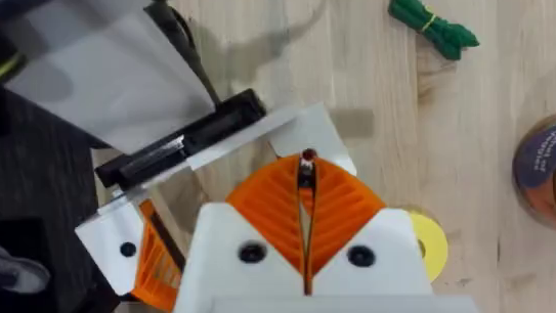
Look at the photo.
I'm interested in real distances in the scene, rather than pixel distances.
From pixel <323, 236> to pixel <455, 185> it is 32.9 cm.
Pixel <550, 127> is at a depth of 38.2 cm.
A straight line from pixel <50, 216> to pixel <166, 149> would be 132.9 cm long.
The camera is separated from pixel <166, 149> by 21.9 cm.
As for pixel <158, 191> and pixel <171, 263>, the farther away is pixel <158, 191>.
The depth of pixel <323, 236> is 14.9 cm.
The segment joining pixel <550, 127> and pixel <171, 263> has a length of 39.5 cm.
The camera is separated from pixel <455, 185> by 42.1 cm.
